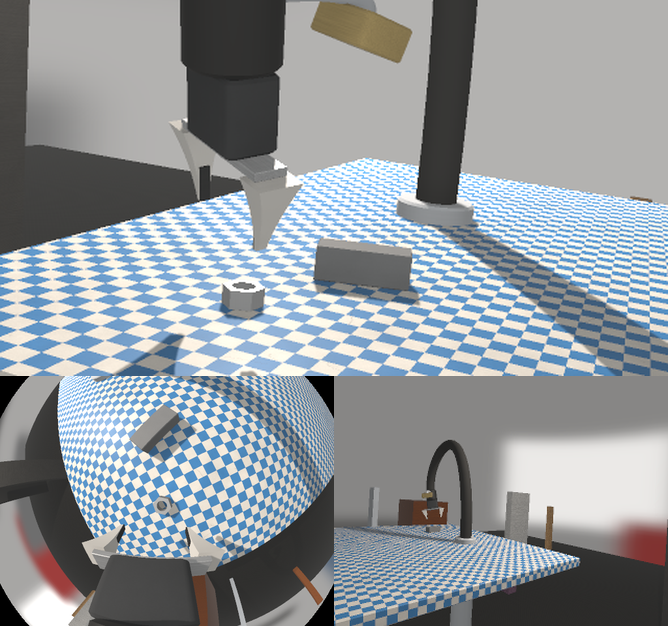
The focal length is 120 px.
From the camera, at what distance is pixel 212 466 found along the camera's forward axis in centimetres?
16.3

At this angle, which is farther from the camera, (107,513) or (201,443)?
(107,513)

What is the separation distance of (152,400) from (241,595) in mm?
2411

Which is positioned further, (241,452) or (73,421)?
(73,421)

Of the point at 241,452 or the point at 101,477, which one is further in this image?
the point at 101,477

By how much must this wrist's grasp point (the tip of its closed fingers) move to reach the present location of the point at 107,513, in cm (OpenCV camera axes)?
(-10.6, -0.7, 8.0)

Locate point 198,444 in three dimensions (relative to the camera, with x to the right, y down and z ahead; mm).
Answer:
(49, -87, 160)

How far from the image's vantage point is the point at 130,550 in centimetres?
22.3

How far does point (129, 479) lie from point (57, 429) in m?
2.570

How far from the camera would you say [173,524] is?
0.194m

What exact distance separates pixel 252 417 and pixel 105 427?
0.283 m

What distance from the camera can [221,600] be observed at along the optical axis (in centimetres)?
125.6

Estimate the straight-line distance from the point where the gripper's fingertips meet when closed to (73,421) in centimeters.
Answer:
35.1

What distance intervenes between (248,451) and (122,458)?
21.5 centimetres

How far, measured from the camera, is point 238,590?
1.162 metres

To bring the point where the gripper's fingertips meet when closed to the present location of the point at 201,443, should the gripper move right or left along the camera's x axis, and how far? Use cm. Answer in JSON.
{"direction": "right", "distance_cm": 6.8}

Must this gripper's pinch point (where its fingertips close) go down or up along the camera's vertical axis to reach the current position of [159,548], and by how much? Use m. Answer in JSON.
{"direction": "down", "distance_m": 0.059}

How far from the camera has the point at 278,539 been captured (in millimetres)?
921

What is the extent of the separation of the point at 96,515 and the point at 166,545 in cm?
16.2

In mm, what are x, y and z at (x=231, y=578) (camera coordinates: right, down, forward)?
(855, 1028, 1134)

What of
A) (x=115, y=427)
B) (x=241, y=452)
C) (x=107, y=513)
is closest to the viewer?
(x=241, y=452)

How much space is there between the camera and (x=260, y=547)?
38.81 inches

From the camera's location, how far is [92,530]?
23.6cm

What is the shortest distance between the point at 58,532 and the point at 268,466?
3.001 metres

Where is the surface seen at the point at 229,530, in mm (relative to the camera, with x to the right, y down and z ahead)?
(110, 52, 178)

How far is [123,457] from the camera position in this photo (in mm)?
185

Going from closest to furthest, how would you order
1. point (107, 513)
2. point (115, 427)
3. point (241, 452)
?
point (241, 452)
point (115, 427)
point (107, 513)
